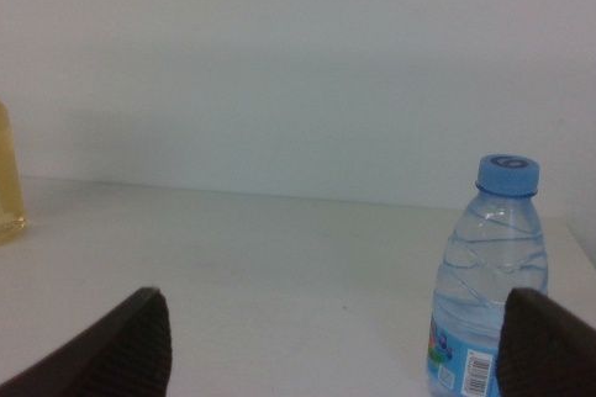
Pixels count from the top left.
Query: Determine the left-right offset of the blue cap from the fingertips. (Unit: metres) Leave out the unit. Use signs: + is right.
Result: 0.100
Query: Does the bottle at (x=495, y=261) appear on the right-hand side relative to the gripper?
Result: yep
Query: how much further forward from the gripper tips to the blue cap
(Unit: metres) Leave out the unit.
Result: 0.183
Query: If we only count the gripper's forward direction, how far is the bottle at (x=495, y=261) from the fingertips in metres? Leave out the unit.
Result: 0.175
